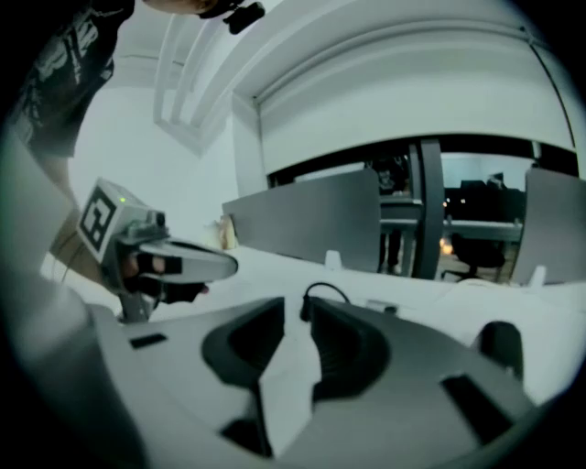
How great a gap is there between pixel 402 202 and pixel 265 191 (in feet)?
1.82

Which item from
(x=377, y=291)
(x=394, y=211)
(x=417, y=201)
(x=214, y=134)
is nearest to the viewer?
(x=377, y=291)

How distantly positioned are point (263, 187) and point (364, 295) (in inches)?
34.03

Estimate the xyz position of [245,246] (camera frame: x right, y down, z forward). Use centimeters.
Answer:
(-26.2, 7.4, 69.8)

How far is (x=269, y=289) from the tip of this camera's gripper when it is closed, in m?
0.25

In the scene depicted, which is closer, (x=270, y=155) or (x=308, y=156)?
(x=308, y=156)

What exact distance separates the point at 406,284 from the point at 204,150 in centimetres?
168.9

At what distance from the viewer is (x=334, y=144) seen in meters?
0.55

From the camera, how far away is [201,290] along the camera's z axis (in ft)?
0.52

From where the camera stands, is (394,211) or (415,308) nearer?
(415,308)

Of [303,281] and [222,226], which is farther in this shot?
[222,226]

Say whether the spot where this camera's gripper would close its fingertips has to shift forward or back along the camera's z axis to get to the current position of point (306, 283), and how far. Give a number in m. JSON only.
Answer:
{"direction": "forward", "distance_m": 0.231}

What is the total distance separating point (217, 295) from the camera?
31.4 cm

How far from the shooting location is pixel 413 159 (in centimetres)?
41.0

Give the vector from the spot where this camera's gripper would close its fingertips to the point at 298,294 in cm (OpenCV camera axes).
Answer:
(1.4, 8.8, 19.3)

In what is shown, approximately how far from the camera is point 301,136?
64.8 cm

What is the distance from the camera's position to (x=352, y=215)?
12.25 inches

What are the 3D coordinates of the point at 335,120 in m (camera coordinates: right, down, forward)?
(0.180, -0.510, 0.514)

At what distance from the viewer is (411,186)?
1.497ft

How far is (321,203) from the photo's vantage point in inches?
13.91

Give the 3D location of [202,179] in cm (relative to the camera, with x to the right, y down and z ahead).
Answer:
(-96.6, -55.7, 122.6)

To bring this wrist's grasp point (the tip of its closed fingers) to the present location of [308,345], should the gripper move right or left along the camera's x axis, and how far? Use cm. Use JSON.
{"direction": "right", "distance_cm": 2.5}

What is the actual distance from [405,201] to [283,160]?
26.40 inches

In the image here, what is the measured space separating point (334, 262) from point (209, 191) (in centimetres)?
131.4

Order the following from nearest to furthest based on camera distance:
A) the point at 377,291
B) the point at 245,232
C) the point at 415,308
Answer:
1. the point at 415,308
2. the point at 377,291
3. the point at 245,232

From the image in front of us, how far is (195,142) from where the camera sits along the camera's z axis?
1.12 m

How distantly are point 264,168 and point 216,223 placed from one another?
1.642 feet
